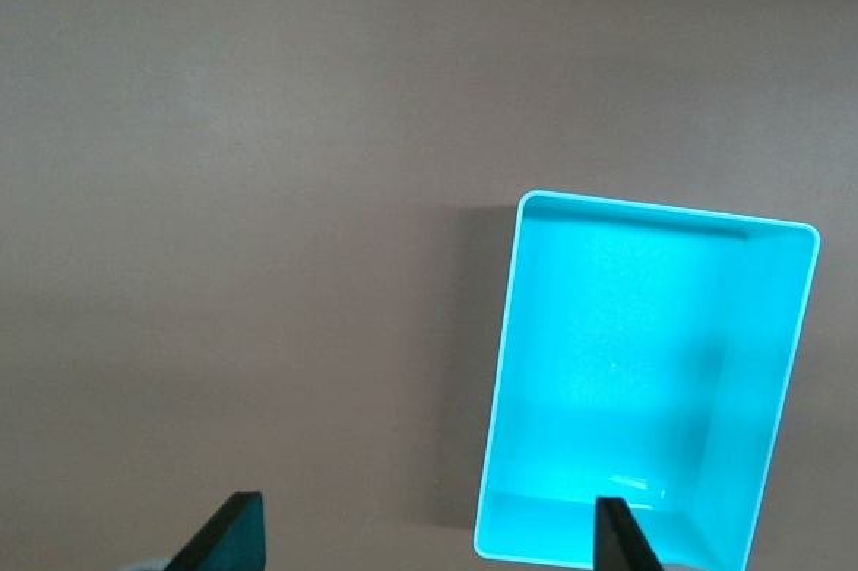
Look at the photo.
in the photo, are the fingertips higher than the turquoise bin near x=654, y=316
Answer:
No.
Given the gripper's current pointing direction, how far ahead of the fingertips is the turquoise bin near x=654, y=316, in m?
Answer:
Looks like 0.397 m.
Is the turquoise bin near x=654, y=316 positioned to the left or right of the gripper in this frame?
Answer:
right
